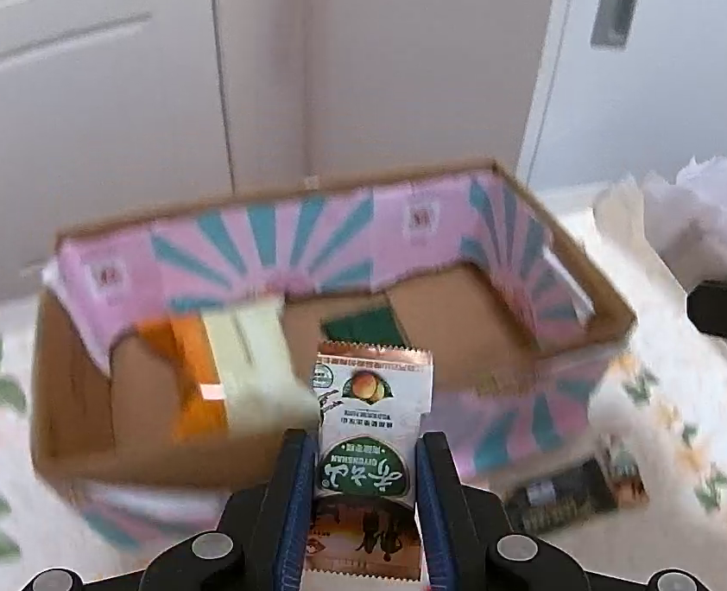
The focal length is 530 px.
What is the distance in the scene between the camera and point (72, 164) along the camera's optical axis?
105.6 cm

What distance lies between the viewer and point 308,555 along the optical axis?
0.347 ft

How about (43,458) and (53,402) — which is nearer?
(43,458)

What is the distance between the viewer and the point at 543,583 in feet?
0.208

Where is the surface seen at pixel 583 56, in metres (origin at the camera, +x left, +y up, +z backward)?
(-0.189, 0.208, -0.401)

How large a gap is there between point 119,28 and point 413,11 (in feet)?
2.178

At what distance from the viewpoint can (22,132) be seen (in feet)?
3.124

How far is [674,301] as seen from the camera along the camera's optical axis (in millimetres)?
416

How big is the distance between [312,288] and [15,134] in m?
0.978

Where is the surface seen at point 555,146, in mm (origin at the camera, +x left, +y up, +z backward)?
(-180, 141, -465)

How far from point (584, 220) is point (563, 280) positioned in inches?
8.02

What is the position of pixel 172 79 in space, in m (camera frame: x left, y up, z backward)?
(0.407, 0.462, -1.020)

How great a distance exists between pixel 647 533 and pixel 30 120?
4.056 ft

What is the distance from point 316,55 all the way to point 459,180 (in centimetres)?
77.4

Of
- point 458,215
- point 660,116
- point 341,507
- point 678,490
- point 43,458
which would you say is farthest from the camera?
point 660,116

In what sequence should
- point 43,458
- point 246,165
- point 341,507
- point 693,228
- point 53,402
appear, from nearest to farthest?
point 341,507
point 693,228
point 43,458
point 53,402
point 246,165

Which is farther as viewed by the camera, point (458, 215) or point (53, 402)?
point (458, 215)

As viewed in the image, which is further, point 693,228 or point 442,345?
point 442,345

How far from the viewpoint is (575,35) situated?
38.3 cm

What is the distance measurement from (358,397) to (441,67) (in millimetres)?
522

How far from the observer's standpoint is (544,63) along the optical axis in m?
0.394

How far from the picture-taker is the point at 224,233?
337 millimetres

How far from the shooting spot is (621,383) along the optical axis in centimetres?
35.8
